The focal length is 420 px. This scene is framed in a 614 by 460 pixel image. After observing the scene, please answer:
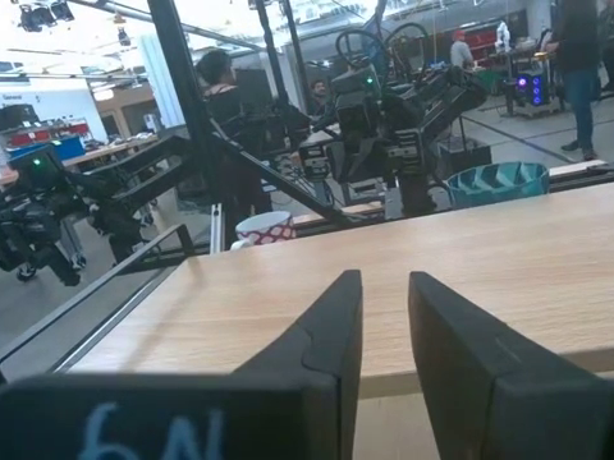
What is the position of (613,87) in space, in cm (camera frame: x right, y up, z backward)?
(274.3, 128.1, -345.9)

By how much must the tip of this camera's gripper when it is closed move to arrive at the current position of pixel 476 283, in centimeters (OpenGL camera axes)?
(7.7, -1.2, -12.4)

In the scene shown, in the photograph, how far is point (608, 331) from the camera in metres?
0.164

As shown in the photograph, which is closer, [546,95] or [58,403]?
[58,403]

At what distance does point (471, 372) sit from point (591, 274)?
18.9 centimetres

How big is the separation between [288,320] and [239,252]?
153mm

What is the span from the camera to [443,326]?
7.9 cm

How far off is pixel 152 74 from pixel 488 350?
156.58 inches

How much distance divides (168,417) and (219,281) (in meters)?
0.306

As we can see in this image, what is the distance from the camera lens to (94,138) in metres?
3.724

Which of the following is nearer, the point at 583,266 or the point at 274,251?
the point at 583,266

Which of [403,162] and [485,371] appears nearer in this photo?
[485,371]

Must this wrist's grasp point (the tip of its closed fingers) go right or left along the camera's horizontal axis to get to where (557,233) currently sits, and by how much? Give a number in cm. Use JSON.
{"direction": "right", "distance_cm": 15.1}

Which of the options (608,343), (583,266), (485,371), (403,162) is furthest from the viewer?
(403,162)

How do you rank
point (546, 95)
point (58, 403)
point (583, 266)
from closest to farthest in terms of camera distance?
point (58, 403) < point (583, 266) < point (546, 95)

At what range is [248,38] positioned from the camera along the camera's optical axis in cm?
339.2

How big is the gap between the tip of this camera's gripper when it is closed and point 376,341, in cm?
10.0

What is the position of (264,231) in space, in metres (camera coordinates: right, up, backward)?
(-0.056, -0.003, -0.563)

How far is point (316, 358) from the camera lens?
65 mm

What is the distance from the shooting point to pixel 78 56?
350.5cm

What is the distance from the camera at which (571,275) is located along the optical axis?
213 mm

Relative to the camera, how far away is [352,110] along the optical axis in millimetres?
640

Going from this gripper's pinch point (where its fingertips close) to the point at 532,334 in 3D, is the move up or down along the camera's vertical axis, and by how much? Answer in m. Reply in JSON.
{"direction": "down", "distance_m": 0.028}

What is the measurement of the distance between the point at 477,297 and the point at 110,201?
2.262 feet

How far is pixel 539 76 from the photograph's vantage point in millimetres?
3262

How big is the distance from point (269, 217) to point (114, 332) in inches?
13.19

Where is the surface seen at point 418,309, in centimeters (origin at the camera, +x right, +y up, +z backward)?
(2.6, -1.8, -9.4)
